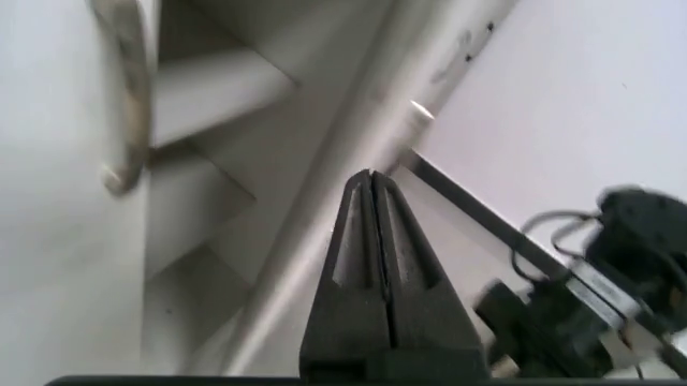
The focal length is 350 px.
In the actual world, pixel (17,343) is how far from pixel (86,337)? A rough figure will do.
5 centimetres

Which lies at the greater depth: pixel (86,337) or pixel (17,343)?
pixel (86,337)

Work out how far pixel (93,347) is from the camera's viewpoint. A rough figure will do.
25 centimetres

